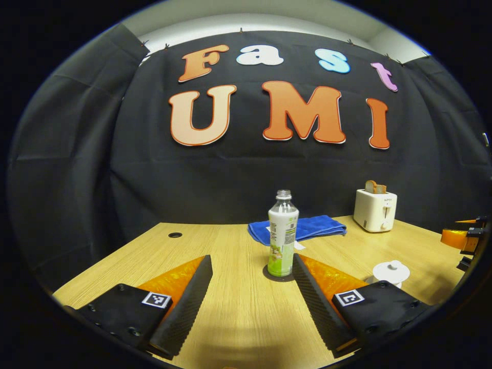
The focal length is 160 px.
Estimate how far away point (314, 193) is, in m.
0.737
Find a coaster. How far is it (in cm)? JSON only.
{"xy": [284, 279], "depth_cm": 33.0}
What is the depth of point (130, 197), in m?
0.735
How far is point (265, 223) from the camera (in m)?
0.654
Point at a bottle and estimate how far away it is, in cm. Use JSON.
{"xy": [282, 236], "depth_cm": 31.7}
